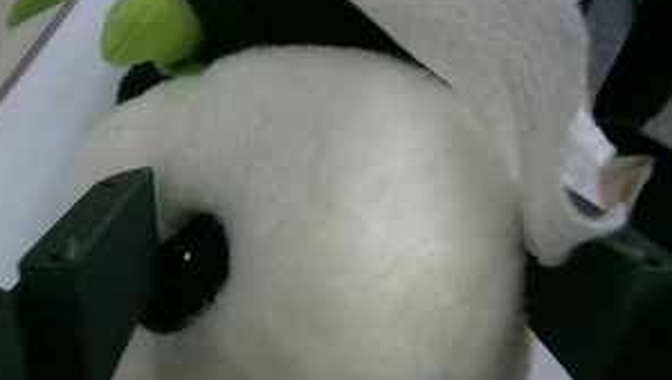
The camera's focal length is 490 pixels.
(1) Can you tell how much farther the camera is from pixel (664, 147) than from pixel (73, 333) in centimetres?
Solution: 43.3
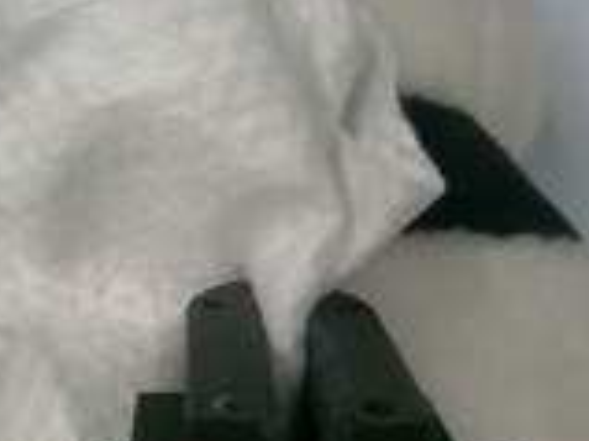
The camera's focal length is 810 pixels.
(2) Can you tell how much farther the camera is from pixel (520, 346) than from pixel (316, 276) in centimetres?
Solution: 2.7
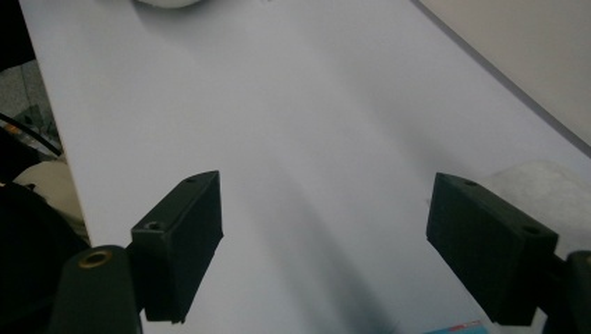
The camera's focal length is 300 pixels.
(3) Can you tell how much farther the camera is from pixel (81, 14) than from pixel (372, 91) in centimetres?
Solution: 10.2
